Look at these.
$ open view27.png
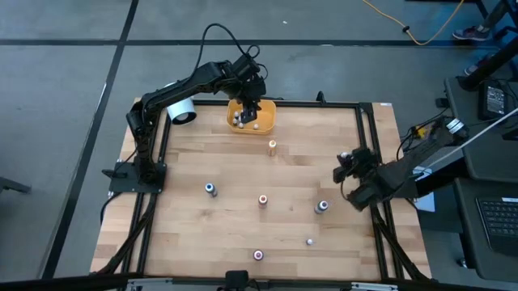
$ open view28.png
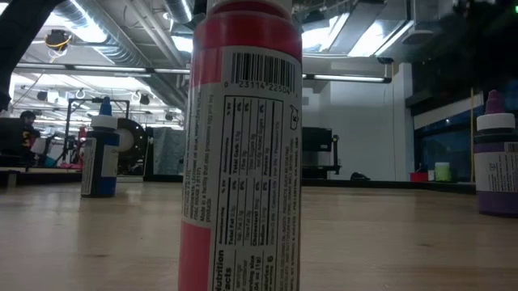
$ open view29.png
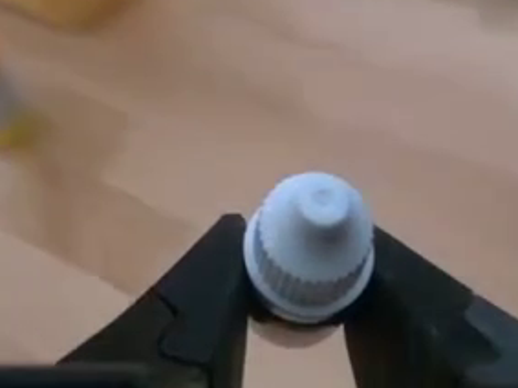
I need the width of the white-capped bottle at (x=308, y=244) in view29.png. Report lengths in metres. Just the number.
0.018

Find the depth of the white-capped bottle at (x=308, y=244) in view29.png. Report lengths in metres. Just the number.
0.076

